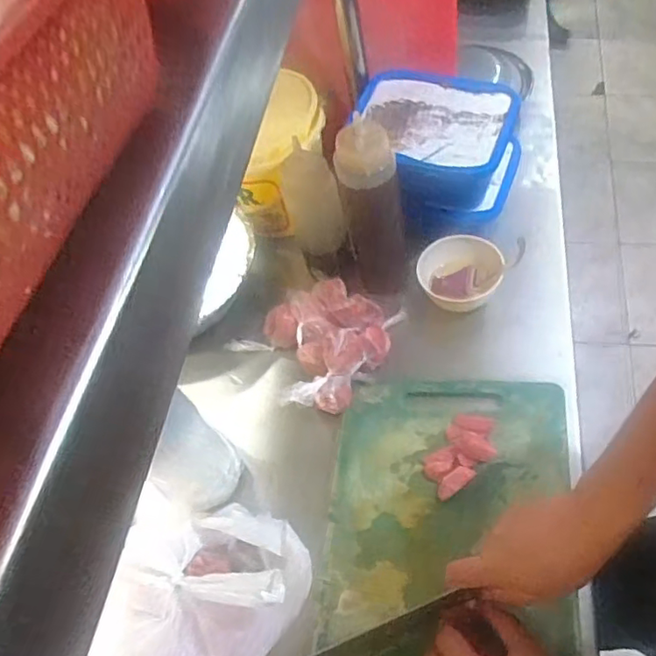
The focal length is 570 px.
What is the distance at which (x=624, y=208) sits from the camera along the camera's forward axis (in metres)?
1.838

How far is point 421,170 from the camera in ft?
2.287

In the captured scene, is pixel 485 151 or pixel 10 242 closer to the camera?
pixel 10 242

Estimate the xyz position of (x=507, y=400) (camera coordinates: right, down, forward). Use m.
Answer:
(0.210, 0.085, 0.638)

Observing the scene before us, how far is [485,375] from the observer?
0.690m

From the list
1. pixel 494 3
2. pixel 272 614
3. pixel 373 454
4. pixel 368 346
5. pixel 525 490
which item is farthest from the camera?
pixel 494 3

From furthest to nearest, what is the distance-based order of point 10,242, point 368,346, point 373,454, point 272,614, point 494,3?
point 494,3
point 368,346
point 373,454
point 272,614
point 10,242

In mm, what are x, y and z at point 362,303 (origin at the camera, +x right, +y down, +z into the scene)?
(47, -28, 719)

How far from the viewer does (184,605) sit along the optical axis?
52.9 centimetres

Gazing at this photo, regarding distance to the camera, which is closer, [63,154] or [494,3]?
[63,154]

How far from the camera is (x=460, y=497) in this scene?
0.589 m

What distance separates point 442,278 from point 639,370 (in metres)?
1.085

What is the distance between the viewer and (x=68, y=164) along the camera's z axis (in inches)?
8.62

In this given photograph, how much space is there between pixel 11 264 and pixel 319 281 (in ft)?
1.954

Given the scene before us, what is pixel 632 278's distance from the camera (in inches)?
66.40

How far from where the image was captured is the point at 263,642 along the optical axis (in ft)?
1.667

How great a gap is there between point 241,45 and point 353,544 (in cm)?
50.8

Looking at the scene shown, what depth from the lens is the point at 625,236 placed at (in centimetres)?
177.7

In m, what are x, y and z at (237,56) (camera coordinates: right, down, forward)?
(-0.080, -0.258, 0.609)

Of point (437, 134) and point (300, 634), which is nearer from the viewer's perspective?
point (300, 634)

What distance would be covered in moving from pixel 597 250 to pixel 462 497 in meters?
1.448

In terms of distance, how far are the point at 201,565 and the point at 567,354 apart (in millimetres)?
470

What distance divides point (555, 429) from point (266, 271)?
18.07 inches
